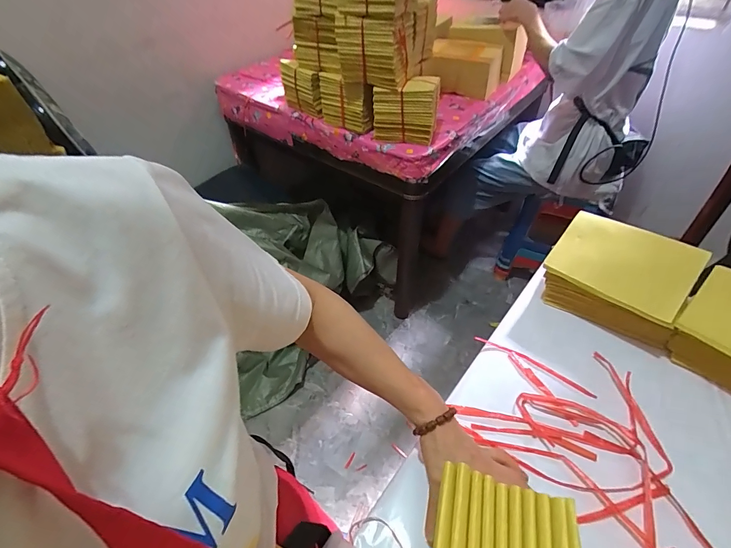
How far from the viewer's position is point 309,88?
45.03 inches

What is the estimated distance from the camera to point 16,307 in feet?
0.44

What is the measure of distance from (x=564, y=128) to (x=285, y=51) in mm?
921

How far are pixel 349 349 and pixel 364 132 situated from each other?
0.89 metres

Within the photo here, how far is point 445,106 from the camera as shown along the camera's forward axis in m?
1.22

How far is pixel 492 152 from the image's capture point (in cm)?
147.2

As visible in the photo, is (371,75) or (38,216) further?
(371,75)

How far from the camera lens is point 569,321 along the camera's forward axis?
1.795 feet

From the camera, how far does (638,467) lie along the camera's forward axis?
402 millimetres

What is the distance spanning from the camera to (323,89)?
110.9 centimetres

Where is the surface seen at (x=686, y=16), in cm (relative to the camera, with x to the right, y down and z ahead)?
(105.0, -84.1, 119.8)

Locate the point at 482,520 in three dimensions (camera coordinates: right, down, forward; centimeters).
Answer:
(9.0, 18.9, 28.1)

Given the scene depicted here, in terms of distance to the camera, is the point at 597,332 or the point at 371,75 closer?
the point at 597,332

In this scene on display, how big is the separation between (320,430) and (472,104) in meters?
1.22

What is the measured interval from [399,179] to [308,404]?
0.90 m

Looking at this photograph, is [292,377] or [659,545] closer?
[659,545]

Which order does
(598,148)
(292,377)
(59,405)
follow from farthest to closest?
(292,377) → (598,148) → (59,405)

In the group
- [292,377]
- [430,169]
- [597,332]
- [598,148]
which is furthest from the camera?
[292,377]

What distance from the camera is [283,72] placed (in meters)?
1.22

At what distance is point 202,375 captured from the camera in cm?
19.9

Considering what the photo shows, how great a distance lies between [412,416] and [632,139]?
1.28 meters

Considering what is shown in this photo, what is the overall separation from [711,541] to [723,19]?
172.7cm

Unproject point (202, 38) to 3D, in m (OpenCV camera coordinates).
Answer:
(-0.577, -0.839, 1.302)
